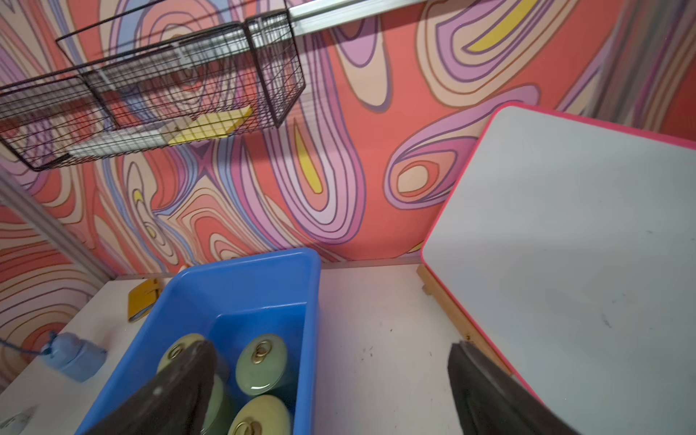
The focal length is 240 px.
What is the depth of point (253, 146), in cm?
49.0
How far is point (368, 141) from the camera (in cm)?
45.6
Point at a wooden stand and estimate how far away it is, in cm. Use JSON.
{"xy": [433, 289], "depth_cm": 43.0}
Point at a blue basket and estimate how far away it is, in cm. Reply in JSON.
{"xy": [230, 301], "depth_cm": 53.5}
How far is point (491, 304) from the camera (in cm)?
35.1
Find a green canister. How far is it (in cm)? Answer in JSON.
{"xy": [262, 373], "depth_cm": 35.1}
